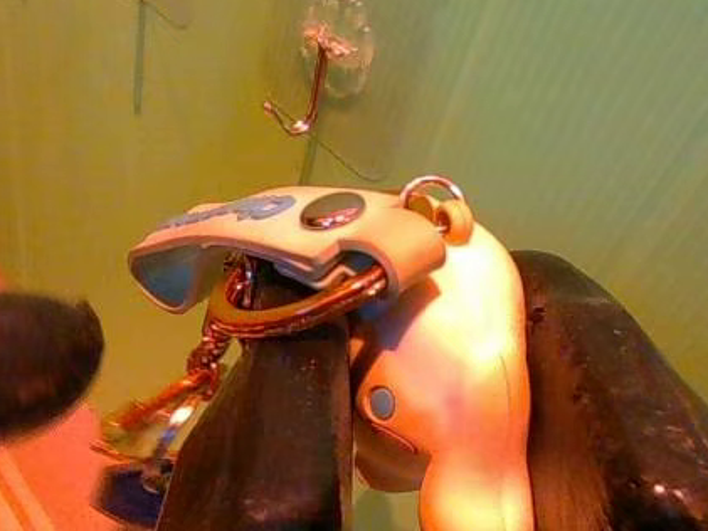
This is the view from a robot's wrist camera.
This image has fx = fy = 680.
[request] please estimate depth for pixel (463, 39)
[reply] 14.6 cm
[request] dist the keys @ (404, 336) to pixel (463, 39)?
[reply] 9.0 cm
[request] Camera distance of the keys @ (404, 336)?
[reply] 8.0 cm
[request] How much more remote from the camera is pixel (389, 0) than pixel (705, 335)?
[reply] 3.3 cm
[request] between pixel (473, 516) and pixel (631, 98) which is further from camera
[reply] pixel (631, 98)
